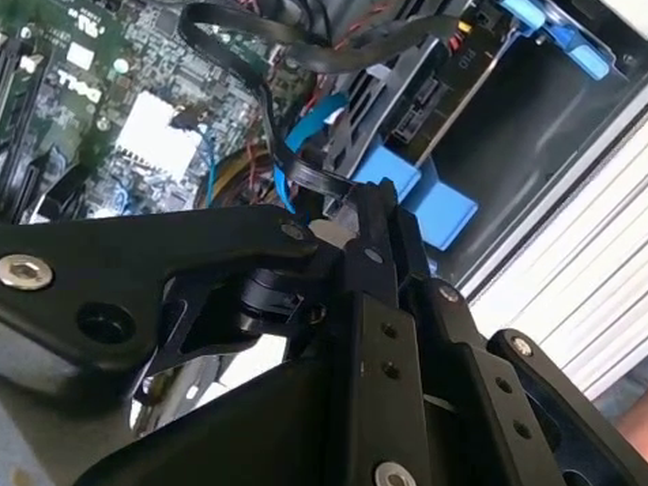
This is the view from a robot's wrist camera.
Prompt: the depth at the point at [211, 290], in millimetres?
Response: 99 mm

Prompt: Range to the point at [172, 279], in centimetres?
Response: 8.7 cm

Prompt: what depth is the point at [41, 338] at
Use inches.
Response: 2.6 in

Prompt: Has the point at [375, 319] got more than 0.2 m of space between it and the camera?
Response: No

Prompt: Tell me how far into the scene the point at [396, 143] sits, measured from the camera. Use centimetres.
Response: 21.4 cm

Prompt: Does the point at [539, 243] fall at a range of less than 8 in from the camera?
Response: No

